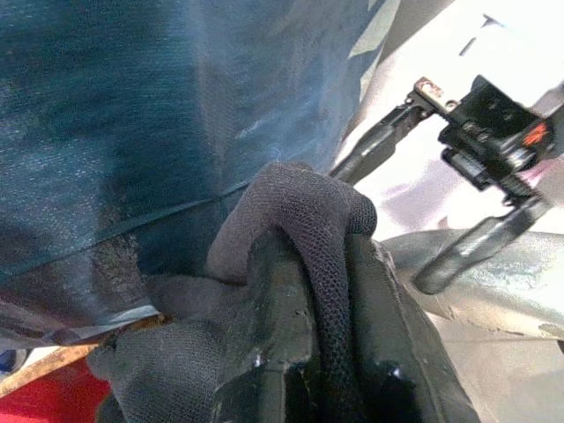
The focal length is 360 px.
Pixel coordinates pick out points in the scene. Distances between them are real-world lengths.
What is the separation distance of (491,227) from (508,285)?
0.132 m

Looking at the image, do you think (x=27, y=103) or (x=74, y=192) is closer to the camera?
(x=27, y=103)

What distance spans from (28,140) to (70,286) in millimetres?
166

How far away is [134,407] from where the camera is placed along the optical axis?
3.99 inches

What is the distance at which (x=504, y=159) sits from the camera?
162mm

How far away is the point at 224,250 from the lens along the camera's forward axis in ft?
0.421

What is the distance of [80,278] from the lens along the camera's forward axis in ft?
0.988

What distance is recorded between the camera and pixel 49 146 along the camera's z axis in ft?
0.620

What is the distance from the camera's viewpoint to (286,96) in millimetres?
314

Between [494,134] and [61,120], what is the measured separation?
210 millimetres

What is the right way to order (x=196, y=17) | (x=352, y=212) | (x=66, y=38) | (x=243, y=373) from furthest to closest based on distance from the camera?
(x=196, y=17), (x=66, y=38), (x=352, y=212), (x=243, y=373)

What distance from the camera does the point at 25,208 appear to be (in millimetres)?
213

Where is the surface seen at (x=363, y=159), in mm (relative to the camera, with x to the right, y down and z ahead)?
(51, -35, 230)

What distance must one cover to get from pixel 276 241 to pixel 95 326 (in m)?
0.396

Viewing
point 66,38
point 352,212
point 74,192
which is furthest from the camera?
point 74,192

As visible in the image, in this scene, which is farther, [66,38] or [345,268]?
[66,38]

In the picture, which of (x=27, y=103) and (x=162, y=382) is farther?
(x=27, y=103)

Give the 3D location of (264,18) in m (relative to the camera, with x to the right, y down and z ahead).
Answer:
(-0.012, -0.125, 0.229)

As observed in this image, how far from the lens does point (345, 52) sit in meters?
0.363

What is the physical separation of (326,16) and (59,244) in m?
0.267

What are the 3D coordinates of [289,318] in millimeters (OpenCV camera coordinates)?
(1, 17, 59)

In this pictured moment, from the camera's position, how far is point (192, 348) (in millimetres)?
102

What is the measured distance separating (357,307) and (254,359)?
2.0 centimetres
